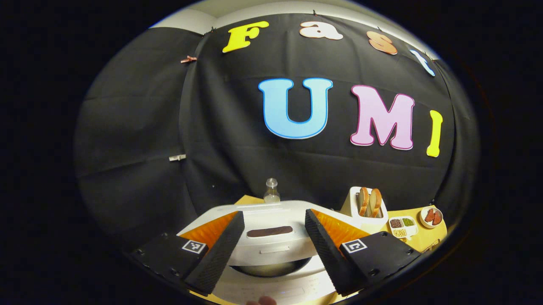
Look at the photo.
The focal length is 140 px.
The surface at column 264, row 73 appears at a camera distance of 53 centimetres.
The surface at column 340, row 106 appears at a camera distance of 48 centimetres.
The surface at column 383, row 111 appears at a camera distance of 40 centimetres.
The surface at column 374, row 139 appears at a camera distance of 45 centimetres.
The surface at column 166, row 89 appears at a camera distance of 51 centimetres.
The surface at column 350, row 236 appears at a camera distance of 8 centimetres.
